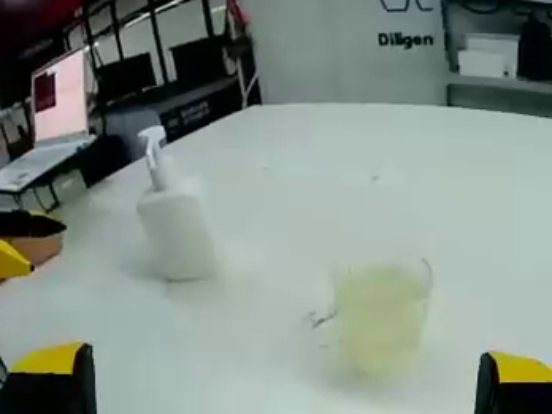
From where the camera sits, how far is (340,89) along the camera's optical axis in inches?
109.36

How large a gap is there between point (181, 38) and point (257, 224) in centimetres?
385.6

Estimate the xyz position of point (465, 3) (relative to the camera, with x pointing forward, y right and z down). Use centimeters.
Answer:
(192.0, 145.2, -154.3)

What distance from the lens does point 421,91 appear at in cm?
247.8

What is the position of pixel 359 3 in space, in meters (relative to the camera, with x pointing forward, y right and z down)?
(2.336, 0.685, -1.663)

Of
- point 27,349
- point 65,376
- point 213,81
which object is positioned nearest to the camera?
point 65,376

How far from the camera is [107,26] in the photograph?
12.838 feet

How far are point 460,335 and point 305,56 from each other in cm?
285.4

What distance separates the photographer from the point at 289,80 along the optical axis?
2.888 m

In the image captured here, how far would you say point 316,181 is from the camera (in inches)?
24.20

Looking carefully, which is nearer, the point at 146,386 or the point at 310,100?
the point at 146,386

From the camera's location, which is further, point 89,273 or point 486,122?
point 486,122

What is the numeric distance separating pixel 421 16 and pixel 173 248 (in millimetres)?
2690

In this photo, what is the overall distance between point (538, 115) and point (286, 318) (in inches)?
102.90

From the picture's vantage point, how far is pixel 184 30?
352.2 centimetres

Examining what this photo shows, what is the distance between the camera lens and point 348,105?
44.48 inches

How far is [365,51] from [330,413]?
111.13 inches

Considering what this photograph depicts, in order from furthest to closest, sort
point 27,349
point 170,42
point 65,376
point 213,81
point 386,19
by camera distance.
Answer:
1. point 170,42
2. point 213,81
3. point 386,19
4. point 27,349
5. point 65,376

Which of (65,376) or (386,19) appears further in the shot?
(386,19)

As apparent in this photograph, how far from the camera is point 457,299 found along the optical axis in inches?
12.26

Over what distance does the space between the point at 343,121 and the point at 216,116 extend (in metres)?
2.004

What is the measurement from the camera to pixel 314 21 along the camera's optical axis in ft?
8.322

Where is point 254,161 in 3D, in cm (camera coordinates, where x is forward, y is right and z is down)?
(77.1, -4.9, -10.6)
